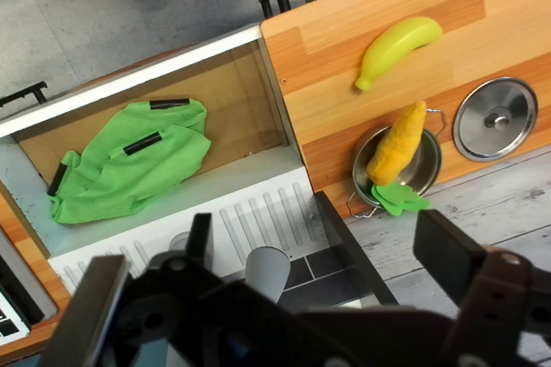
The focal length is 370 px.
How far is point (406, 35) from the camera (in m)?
0.348
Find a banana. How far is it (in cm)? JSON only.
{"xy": [398, 48], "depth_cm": 35.1}
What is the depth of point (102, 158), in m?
0.488
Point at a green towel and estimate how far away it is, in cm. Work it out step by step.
Location: (131, 173)
Opposite edges: (49, 216), (206, 108)
Span in pixels = √((206 - 49)² + (216 - 108)²) = 191 px
Actual span ≈ 25.0 cm
Distance = focal length × actual span / span in pixels = 370 × 25.0 / 191 = 48.4 cm
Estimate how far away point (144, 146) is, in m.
0.470
